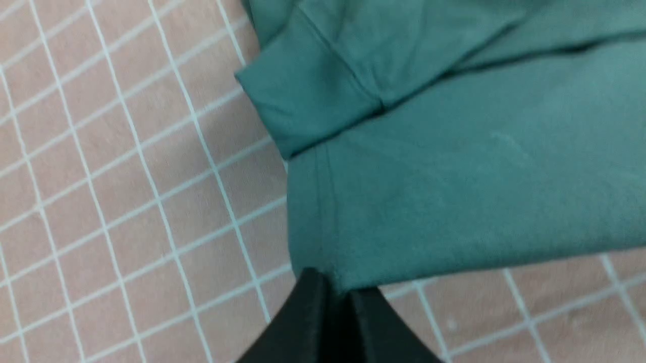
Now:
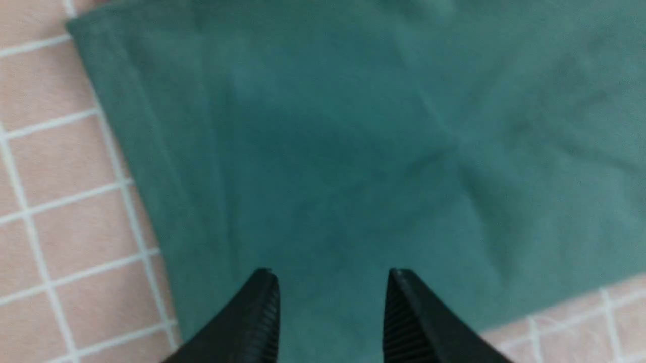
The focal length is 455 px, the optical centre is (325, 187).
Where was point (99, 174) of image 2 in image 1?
out of view
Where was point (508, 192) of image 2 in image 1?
out of view
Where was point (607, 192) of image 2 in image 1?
out of view
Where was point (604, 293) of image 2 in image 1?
out of view
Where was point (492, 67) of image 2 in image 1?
out of view
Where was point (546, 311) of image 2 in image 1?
out of view
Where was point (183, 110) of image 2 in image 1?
out of view
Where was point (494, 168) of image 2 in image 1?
out of view
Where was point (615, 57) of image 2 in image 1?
out of view
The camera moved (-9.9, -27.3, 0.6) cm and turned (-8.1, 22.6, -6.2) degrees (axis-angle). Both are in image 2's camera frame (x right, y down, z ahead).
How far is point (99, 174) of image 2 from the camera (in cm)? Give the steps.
Match in image 1: out of view, so can't triangulate
Depth by eye ≈ 23.2 cm
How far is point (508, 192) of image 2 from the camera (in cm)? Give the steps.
Match in image 1: out of view, so can't triangulate
Depth by eye ≈ 25.1 cm
